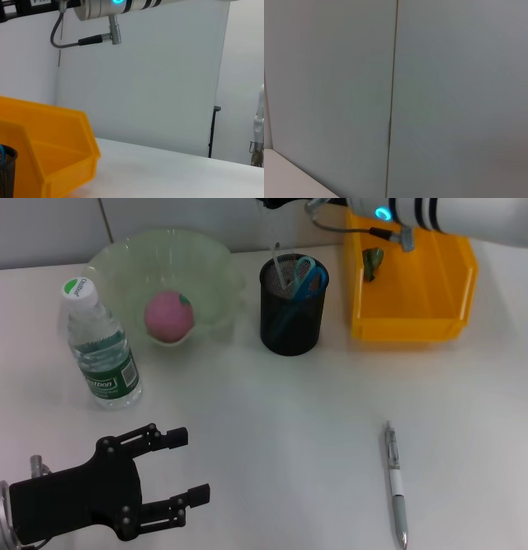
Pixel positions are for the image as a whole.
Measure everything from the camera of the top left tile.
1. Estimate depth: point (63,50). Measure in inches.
About 36.8 in.
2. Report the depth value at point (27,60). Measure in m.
About 0.782 m.
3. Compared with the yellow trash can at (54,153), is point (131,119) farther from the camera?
Yep.
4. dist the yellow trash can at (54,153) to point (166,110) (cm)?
About 38.1 cm.
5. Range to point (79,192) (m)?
About 0.556 m.
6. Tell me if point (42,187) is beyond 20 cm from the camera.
Yep.
